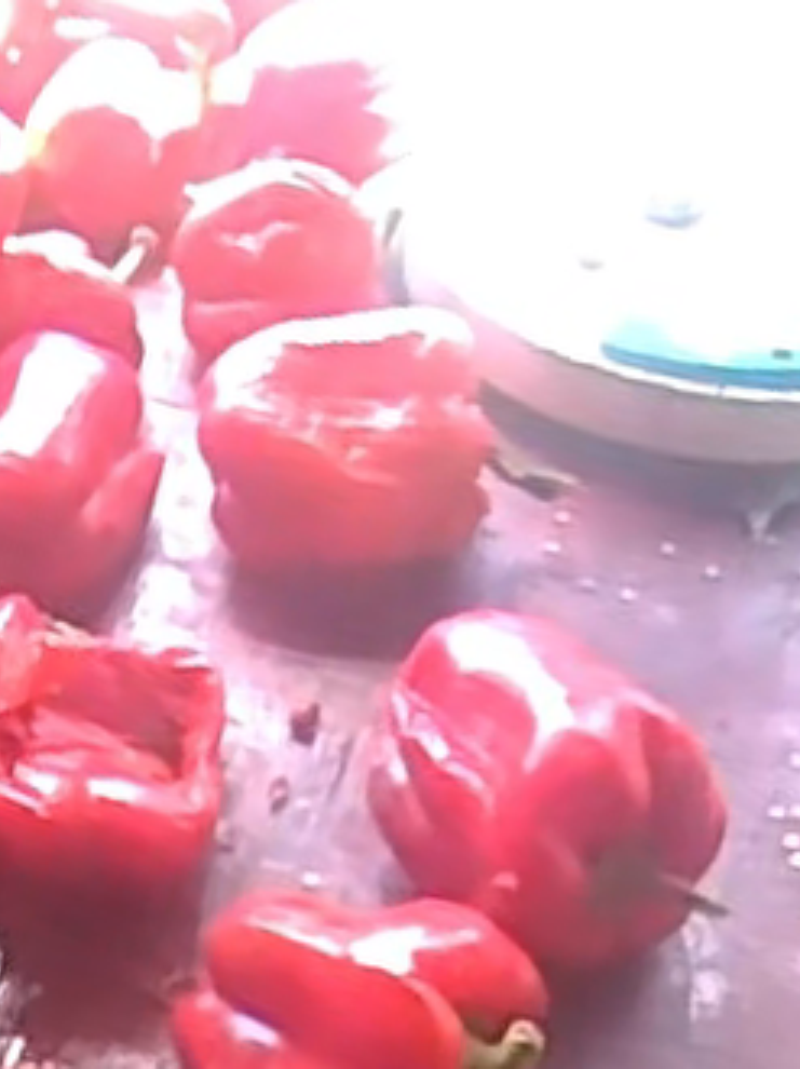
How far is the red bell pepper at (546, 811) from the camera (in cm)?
58.1
